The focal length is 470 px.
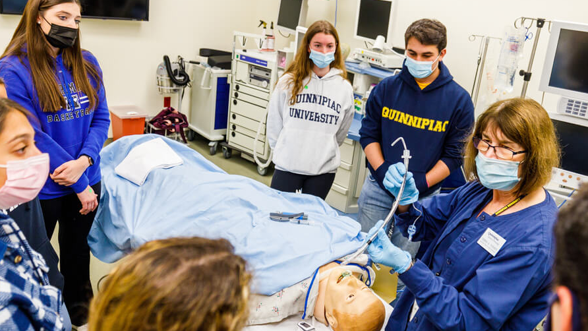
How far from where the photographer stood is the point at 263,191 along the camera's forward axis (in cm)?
257

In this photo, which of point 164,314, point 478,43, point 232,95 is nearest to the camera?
point 164,314

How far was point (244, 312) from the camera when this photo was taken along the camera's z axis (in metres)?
0.73

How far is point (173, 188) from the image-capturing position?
8.29 ft

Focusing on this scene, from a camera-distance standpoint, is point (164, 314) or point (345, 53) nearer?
point (164, 314)

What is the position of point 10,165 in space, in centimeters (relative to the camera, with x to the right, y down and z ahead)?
(-62, 0, 107)

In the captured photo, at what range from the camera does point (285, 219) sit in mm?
2228

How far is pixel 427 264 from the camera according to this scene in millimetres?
1485

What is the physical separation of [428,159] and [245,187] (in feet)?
3.28

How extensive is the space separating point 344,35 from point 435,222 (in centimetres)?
330

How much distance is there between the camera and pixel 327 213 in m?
2.42

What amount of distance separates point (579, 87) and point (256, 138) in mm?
2768

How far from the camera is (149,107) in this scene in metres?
5.22

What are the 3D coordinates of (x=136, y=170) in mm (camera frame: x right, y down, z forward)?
(-856, 23, 2650)

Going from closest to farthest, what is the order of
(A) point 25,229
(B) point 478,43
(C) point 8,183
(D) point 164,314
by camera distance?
1. (D) point 164,314
2. (C) point 8,183
3. (A) point 25,229
4. (B) point 478,43

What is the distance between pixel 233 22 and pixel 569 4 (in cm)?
356

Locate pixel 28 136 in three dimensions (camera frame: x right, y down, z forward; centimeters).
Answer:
(-60, -7, 111)

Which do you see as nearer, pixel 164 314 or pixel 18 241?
pixel 164 314

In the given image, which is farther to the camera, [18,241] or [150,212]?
[150,212]

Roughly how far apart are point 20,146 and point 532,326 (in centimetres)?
130

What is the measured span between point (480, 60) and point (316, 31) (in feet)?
4.35

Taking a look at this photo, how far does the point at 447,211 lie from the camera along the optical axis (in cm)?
157

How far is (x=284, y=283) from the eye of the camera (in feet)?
6.17
